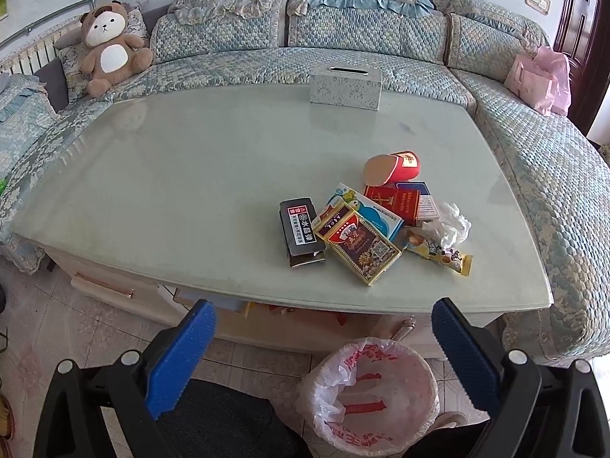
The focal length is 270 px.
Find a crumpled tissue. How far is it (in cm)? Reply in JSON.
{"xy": [450, 223], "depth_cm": 36.6}
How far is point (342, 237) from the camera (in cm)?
36.1
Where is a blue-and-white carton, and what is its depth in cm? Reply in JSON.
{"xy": [371, 214], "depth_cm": 37.4}
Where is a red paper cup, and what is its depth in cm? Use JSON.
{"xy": [391, 168], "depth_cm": 40.6}
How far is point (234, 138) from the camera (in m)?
0.564
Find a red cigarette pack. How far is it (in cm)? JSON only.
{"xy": [394, 200], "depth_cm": 39.7}
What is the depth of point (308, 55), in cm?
116.8
